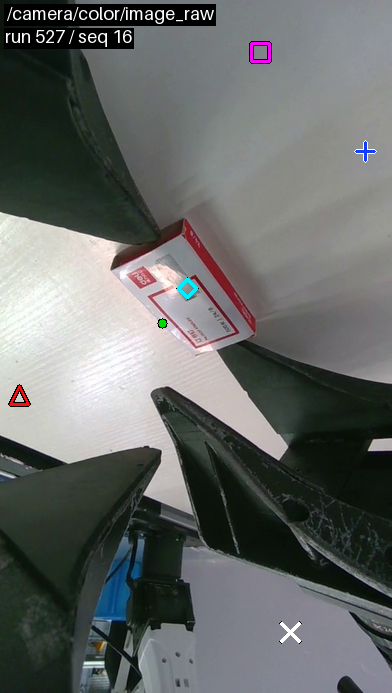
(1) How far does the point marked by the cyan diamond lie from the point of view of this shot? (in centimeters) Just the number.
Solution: 15.9
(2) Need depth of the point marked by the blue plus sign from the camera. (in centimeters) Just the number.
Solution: 12.2
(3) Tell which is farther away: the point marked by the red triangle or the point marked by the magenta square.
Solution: point marked by the red triangle
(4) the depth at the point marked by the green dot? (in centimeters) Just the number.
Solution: 17.8
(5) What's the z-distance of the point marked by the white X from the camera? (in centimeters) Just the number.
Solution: 65.4
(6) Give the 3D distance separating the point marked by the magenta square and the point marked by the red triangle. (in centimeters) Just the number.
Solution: 25.7
